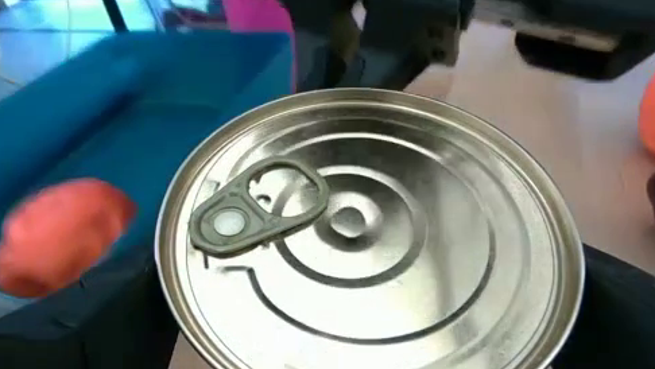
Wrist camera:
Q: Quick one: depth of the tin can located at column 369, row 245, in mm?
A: Its depth is about 82 mm.
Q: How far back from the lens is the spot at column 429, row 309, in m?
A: Around 0.074 m.
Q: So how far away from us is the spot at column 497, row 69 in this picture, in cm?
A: Somewhere near 40.0 cm.
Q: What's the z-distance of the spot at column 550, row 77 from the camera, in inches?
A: 15.0 in.
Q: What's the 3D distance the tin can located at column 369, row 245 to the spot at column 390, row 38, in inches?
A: About 3.6 in.
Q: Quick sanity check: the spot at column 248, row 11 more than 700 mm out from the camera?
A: no
